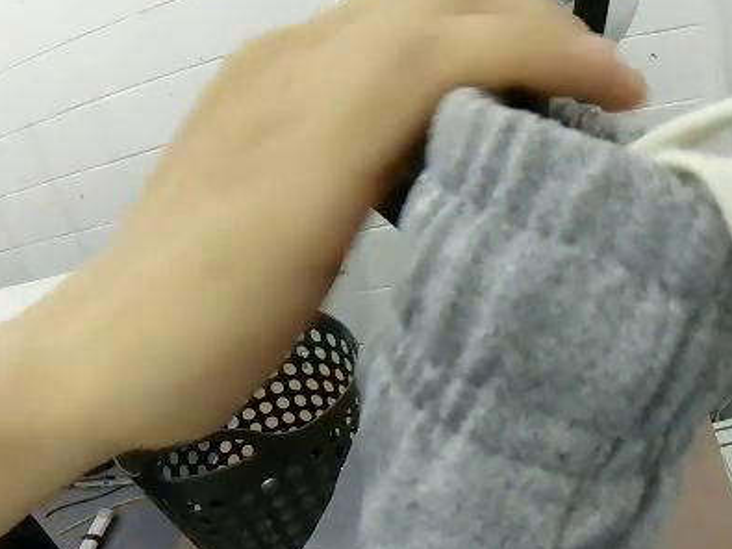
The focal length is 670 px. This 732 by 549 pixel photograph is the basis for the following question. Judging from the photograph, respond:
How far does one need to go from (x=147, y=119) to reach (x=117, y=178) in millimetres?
226

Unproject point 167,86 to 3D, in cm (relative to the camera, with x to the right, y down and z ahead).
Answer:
(-55.6, -53.0, 178.1)

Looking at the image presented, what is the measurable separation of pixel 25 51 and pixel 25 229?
2.031 ft

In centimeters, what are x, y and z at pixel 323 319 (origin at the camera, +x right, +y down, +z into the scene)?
(-4.0, 4.2, 62.2)

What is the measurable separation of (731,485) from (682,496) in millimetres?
52

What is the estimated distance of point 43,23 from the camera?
173.0 cm

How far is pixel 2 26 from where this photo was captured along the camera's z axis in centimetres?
174.5

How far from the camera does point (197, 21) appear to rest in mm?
1689

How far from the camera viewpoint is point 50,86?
1.822m

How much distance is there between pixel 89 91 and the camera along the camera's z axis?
1815mm

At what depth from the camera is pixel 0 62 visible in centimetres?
179.9

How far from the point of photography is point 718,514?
54.3 centimetres

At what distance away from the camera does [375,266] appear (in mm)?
2009

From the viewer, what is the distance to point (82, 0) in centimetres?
168.9

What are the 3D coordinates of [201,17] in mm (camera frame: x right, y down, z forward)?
(-442, -692, 1681)
